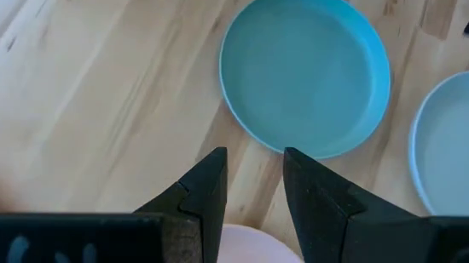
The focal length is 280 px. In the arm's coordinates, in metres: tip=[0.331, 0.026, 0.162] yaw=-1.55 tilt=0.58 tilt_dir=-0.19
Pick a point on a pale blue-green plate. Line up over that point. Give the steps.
Pale blue-green plate: at (304, 64)
Going straight down, the gripper lands at: (221, 168)
Error right in the picture ≈ 0.092 m
Error up in the picture ≈ 0.114 m
Picture right, in the arm's axes = (cos(yaw), sin(yaw)) = (cos(-1.55), sin(-1.55)) = (0.021, -1.000)
Picture up, in the arm's axes = (-sin(yaw), cos(yaw)) = (1.000, 0.021)
Move = error right × picture right + error up × picture up = 0.092 × (0.021, -1.000) + 0.114 × (1.000, 0.021) = (0.116, -0.090) m
Goal = tip + move = (0.331, 0.026) + (0.116, -0.090) = (0.447, -0.064) m
Distance to move = √(0.116² + (-0.090)²) = 0.147 m
Lined up before the move (within 0.02 m)? 0.147 ≥ 0.02, so no
